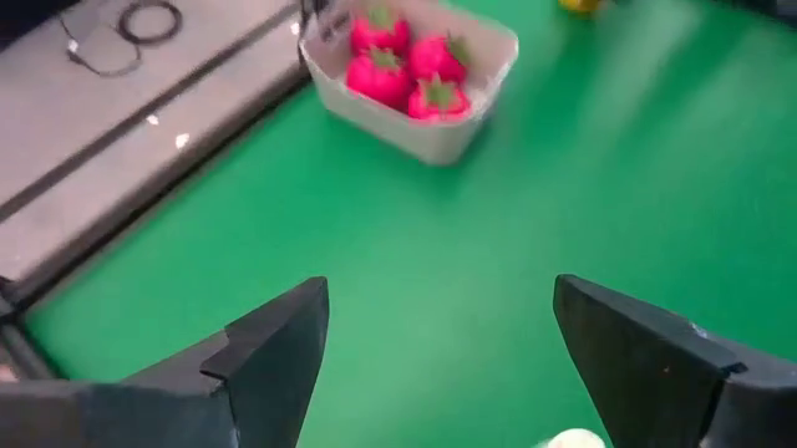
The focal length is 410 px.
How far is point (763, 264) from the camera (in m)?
0.389
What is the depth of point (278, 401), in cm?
7.9
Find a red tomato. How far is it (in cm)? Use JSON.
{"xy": [377, 75], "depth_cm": 41.2}
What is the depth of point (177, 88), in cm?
155.1
